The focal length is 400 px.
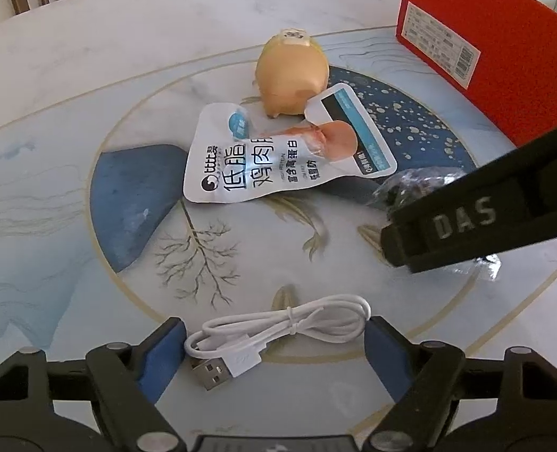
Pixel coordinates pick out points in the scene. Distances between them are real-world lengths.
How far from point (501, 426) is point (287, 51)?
0.767 ft

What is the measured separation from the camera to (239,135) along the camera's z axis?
0.227m

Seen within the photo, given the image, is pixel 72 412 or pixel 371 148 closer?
pixel 72 412

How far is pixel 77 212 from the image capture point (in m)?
0.206

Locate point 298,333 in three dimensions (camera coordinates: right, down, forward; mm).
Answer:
(8, 46, 165)

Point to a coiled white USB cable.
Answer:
(279, 328)

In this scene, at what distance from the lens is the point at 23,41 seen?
35.9 centimetres

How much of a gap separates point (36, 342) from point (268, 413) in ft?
0.372

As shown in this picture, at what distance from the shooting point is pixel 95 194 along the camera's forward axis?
0.214 m

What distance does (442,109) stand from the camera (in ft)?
0.930

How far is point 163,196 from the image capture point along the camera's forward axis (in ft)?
0.705

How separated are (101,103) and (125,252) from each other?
5.79 inches

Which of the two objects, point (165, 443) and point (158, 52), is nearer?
point (165, 443)

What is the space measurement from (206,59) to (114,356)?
28.3cm

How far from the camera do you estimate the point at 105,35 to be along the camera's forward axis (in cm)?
34.9

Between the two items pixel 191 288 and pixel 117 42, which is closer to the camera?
pixel 191 288

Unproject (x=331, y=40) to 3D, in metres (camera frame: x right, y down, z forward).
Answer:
(0.050, -0.178, 0.346)

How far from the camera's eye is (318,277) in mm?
187
